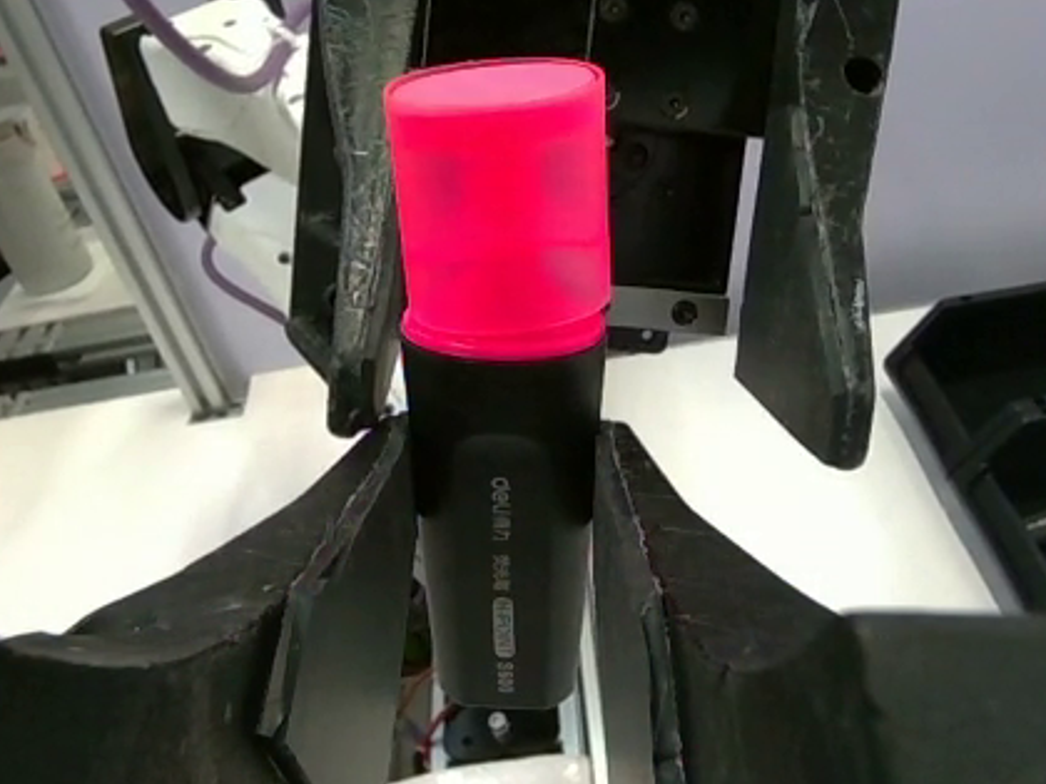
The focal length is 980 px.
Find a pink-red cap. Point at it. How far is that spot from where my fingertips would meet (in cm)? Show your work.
Where the fingertips would meet: pixel (503, 444), depth ≈ 14.9 cm
Pink-red cap: pixel (501, 140), depth ≈ 11.2 cm
Ahead = object depth - fingertip depth = 11.2 - 14.9 = -3.7 cm
Right of the fingertips ≈ 0.1 cm
Down from the fingertips ≈ -3.9 cm
Total distance = sqrt(ahead^2 + right^2 + down^2) = sqrt((-3.7)^2 + 0.1^2 + (-3.9)^2) = 5.4 cm
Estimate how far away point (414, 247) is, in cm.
12.4
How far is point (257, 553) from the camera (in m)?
0.09
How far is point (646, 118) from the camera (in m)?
0.21
